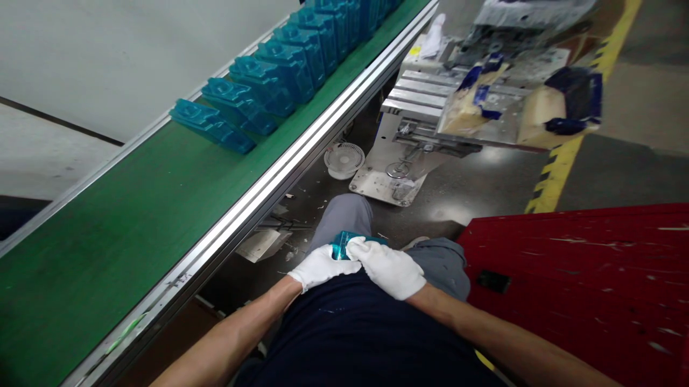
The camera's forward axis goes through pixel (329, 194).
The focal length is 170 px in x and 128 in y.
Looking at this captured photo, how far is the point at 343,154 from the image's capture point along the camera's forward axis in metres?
1.040

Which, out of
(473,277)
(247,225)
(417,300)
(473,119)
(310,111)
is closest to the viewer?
(473,119)

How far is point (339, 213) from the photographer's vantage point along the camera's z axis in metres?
0.475

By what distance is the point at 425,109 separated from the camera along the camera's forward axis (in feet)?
0.959

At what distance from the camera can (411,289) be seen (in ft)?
0.882

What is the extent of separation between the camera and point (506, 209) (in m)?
1.112

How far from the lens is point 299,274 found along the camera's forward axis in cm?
30.0

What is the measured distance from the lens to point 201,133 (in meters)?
0.405

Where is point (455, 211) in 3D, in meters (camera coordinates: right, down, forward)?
(0.831, 0.149, 1.108)

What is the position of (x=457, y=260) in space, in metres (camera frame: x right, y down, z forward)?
(0.377, 0.259, 0.495)

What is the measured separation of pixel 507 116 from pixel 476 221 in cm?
96.5

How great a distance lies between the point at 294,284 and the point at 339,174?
97.4 cm

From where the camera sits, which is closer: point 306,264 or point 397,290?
point 397,290

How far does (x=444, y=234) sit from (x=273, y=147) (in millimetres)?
1227

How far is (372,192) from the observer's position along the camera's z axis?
1.037m

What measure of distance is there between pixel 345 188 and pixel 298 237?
0.580 m

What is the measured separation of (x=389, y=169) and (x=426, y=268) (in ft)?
1.639

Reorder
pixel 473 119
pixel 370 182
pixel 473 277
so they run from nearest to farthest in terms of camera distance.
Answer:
pixel 473 119
pixel 473 277
pixel 370 182

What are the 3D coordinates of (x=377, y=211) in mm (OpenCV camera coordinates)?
(317, 149, 1113)

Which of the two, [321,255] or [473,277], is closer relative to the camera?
[321,255]

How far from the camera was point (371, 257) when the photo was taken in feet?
0.993

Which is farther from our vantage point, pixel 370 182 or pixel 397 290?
pixel 370 182

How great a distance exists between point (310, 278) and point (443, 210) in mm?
1136
